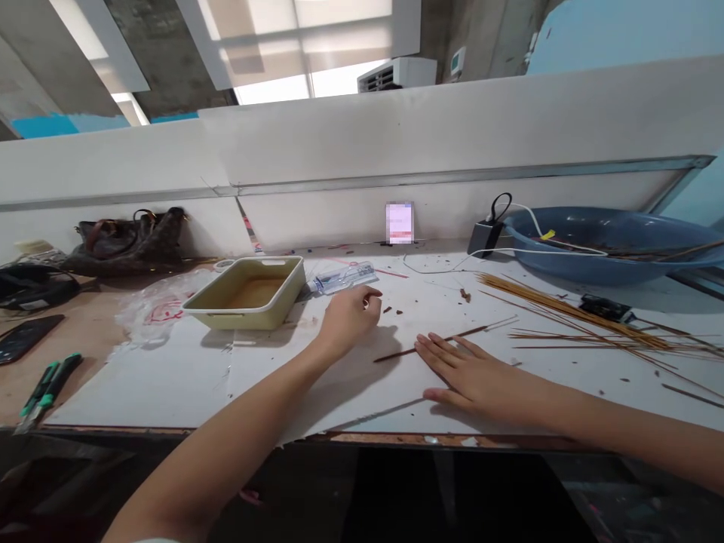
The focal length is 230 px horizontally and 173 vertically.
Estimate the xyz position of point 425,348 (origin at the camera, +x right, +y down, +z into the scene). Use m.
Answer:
(0.106, 0.172, 0.402)

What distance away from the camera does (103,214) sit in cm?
79.7

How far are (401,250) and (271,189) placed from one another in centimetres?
47.7

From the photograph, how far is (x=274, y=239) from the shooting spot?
81.6 centimetres

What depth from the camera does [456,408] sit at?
30.5cm

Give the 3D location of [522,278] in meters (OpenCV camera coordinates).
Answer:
(0.408, 0.024, 0.625)

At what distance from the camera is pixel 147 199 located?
28.11 inches

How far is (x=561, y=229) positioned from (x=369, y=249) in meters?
0.583

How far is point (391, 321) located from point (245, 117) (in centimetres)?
72.4

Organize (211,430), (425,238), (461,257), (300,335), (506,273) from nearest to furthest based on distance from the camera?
(211,430)
(300,335)
(506,273)
(461,257)
(425,238)

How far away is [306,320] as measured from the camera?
495mm

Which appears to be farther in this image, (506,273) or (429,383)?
(506,273)

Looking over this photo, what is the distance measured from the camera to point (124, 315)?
1.612 feet

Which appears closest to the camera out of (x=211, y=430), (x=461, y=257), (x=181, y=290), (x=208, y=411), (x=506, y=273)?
(x=211, y=430)

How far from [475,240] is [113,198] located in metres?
1.171

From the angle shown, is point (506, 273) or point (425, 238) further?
point (425, 238)

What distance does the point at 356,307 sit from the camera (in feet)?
1.170

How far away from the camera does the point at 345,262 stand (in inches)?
28.82

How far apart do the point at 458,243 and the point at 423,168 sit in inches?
13.41

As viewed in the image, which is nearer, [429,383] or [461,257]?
[429,383]

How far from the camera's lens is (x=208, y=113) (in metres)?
0.540

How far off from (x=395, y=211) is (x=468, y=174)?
23.3cm

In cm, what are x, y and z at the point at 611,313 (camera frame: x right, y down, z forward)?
(48.3, 10.9, 48.6)
